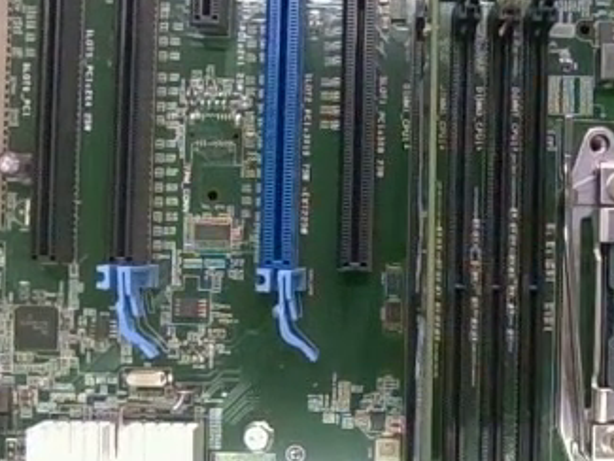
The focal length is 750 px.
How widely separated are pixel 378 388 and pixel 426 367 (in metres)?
0.014

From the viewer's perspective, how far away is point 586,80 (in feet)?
0.661

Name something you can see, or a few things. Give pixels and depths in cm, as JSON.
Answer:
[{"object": "thin edge-on green strip", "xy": [433, 223], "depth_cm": 20.2}]

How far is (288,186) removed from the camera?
20.3 centimetres

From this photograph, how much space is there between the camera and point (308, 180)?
0.209 metres

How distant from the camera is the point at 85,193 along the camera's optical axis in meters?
0.214

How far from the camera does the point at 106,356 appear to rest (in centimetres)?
21.3

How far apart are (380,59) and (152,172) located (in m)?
0.071

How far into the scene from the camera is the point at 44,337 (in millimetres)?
215

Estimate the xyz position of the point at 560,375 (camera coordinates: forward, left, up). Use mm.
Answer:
(198, -70, -40)

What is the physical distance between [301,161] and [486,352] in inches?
2.89

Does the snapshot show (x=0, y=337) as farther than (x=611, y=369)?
Yes

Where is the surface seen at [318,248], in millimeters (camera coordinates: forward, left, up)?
(208, -4, -5)

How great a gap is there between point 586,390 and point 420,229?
0.210 feet

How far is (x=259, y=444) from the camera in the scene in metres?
0.207

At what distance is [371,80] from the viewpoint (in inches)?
8.14
